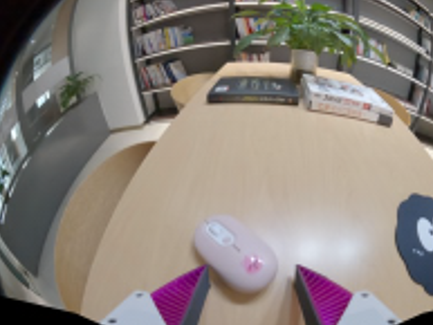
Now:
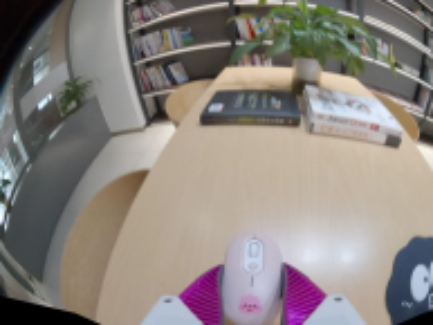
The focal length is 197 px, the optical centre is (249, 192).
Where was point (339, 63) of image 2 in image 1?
[334, 61]
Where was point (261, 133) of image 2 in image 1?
[264, 109]
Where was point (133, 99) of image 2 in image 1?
[133, 96]
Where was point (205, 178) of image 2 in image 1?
[213, 141]
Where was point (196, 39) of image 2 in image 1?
[196, 38]
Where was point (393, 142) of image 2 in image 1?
[386, 121]
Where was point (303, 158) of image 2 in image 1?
[304, 127]
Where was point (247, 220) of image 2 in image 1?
[255, 172]
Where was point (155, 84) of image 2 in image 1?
[155, 81]
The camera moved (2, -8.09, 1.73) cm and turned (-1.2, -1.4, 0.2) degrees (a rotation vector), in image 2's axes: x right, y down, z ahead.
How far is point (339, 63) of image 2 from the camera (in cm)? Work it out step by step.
In image 1: (334, 61)
Lens distortion: too large to triangulate
Depth by eye: about 155.8 cm
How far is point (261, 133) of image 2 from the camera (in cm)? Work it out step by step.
In image 1: (264, 109)
Lens distortion: too large to triangulate
Depth by eye: about 43.7 cm
